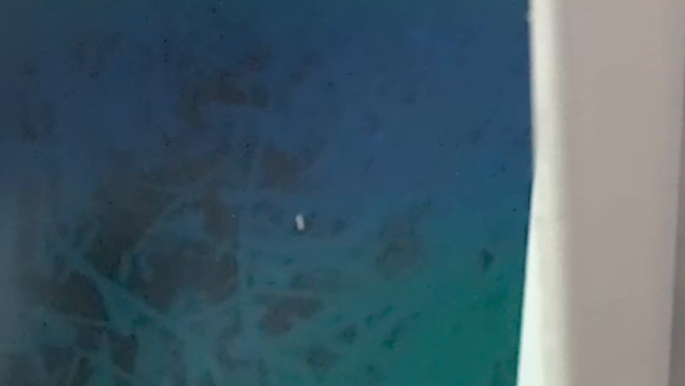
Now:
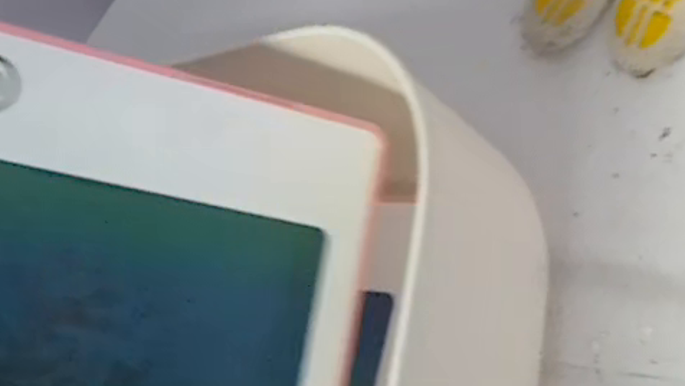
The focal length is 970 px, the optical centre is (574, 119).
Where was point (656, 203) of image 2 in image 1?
out of view
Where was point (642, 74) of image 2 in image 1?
out of view
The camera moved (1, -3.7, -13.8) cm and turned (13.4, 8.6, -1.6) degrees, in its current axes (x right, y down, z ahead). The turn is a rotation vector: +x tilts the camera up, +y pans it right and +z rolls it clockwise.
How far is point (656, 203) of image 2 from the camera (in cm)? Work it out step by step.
Match in image 1: out of view, so can't triangulate
Depth ≈ 28.0 cm
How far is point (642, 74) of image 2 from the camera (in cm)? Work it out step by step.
Match in image 1: out of view, so can't triangulate
Depth ≈ 29.5 cm
